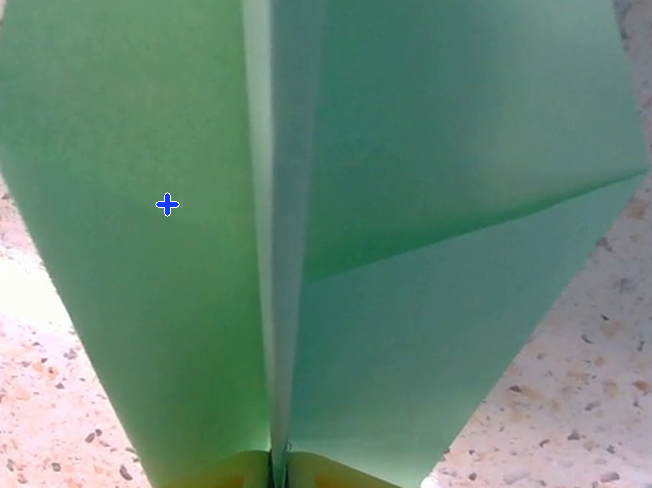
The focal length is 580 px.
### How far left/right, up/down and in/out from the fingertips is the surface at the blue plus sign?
The gripper-frame move from the fingertips to the surface at the blue plus sign is 0.6 in to the left, 1.7 in up and 0.3 in forward.

